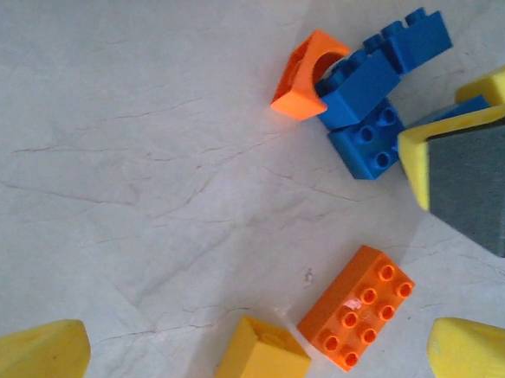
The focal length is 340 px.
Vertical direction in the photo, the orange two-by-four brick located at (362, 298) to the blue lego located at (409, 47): up.
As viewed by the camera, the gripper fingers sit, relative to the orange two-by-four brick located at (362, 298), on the left.
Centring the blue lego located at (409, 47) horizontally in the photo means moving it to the left.
